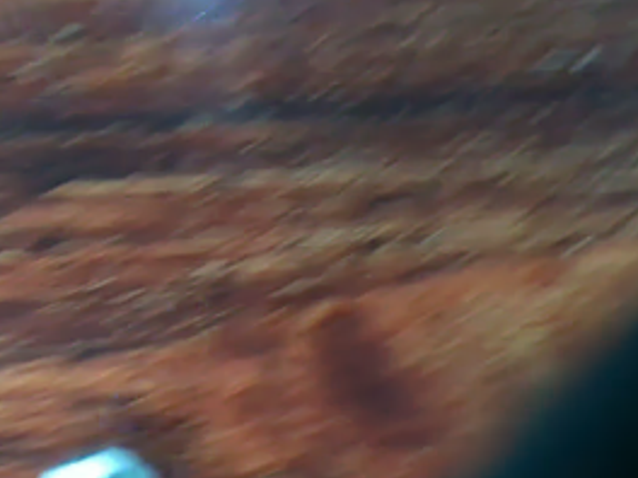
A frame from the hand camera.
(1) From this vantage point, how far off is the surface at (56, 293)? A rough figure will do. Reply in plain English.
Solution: Looking through the camera, the surface at (56, 293) is about 14 in away.
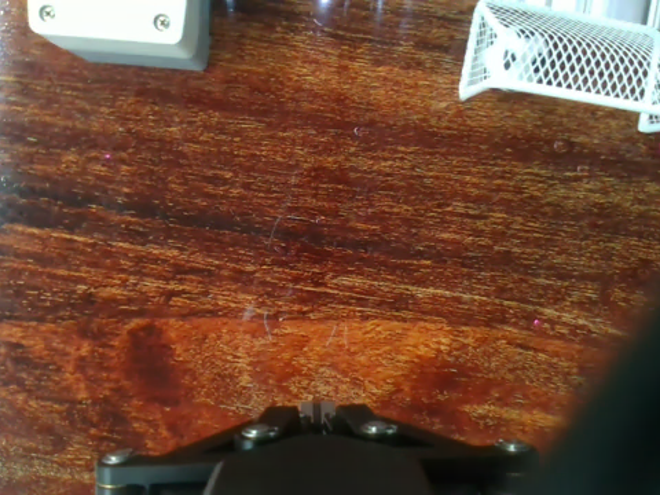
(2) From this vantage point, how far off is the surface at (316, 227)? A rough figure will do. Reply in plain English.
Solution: Looking through the camera, the surface at (316, 227) is about 15 in away.
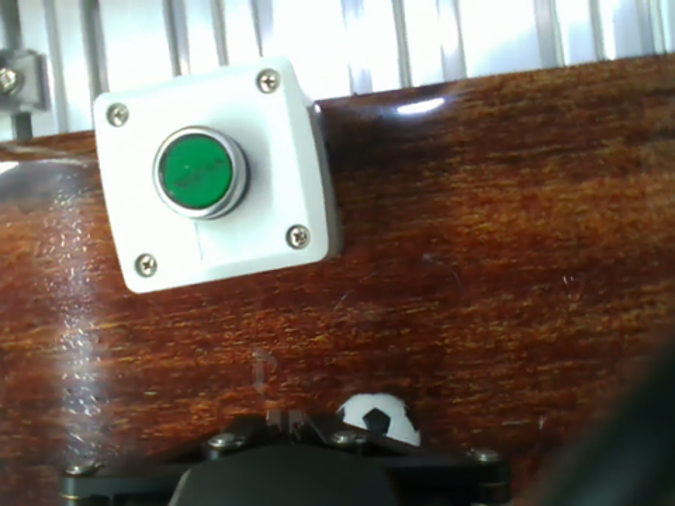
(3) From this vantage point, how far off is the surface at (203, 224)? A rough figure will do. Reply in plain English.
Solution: Looking through the camera, the surface at (203, 224) is about 8 in away.
